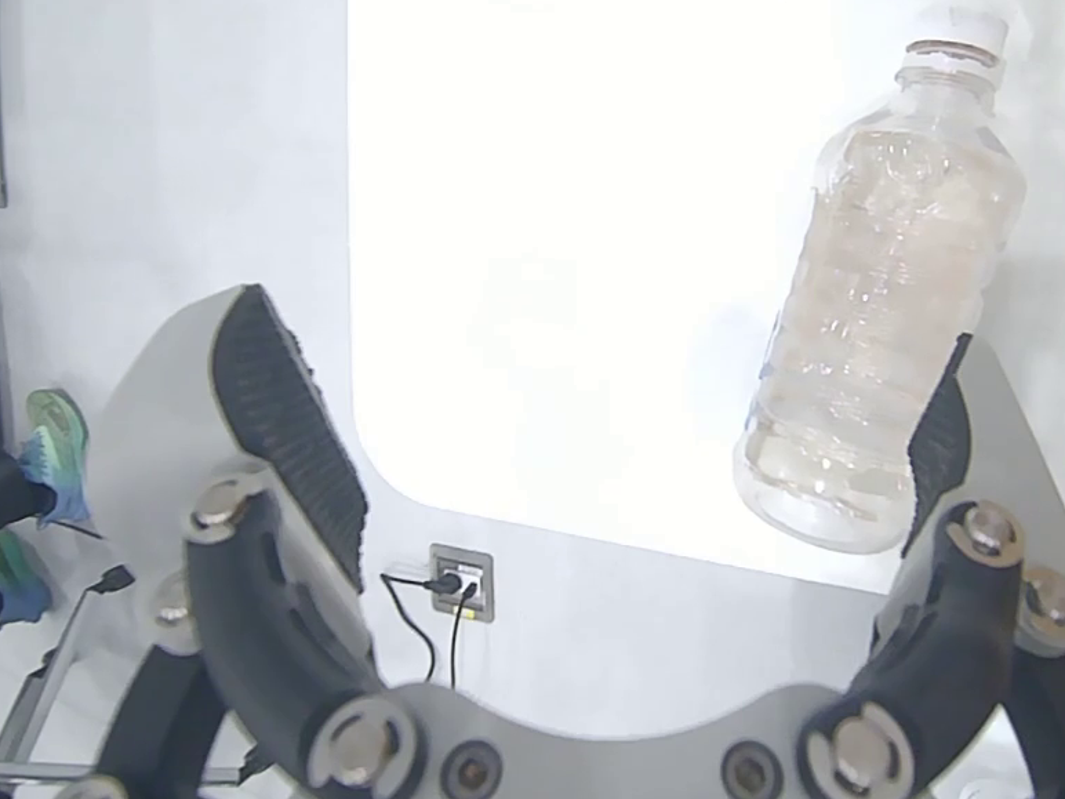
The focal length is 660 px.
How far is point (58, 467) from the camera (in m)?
1.246
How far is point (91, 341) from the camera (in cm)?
127.3
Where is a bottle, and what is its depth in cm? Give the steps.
Pixel: (915, 188)
Endpoints: (797, 538), (978, 12)
Apparent size = sqrt((978 - 797)**2 + (538 - 12)**2) = 556 px
True size ~ 17.9 cm
Depth = focal length * true size / apparent size = 660 * 17.9 / 556 = 21.2 cm
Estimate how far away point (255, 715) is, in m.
0.068
